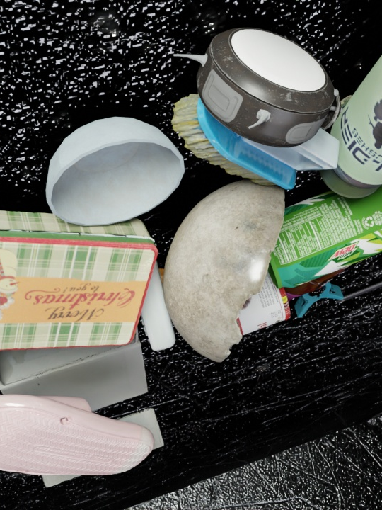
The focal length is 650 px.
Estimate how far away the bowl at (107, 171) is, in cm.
49.5
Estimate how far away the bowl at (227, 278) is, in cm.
60.1
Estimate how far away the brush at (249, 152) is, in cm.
49.4
